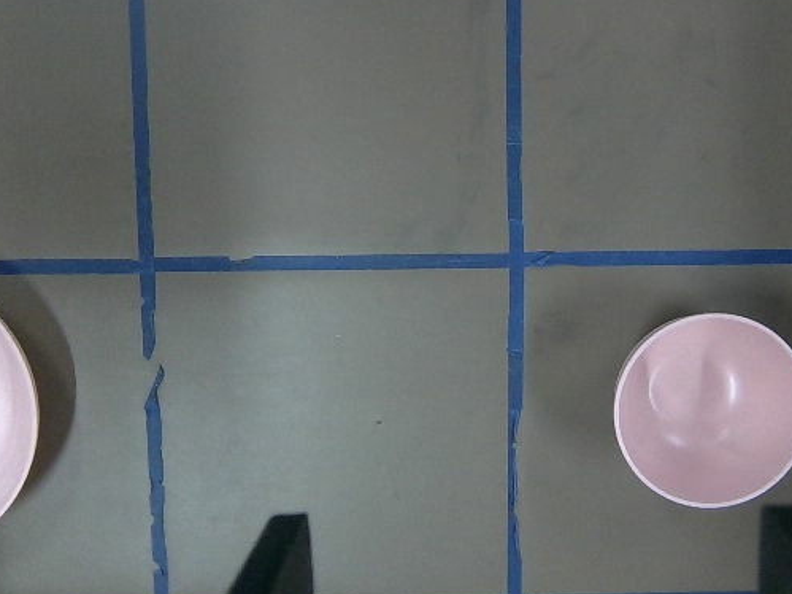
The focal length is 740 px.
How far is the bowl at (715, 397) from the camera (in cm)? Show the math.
True size: about 12.1 cm
Edge pixels: (712, 313), (712, 507)
Apparent size = 507 - 313 = 194 px
Distance from the camera = focal length * true size / apparent size = 740 * 12.1 / 194 = 46.2 cm
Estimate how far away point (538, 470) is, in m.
0.500
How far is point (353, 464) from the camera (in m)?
0.495
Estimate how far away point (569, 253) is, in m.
0.486
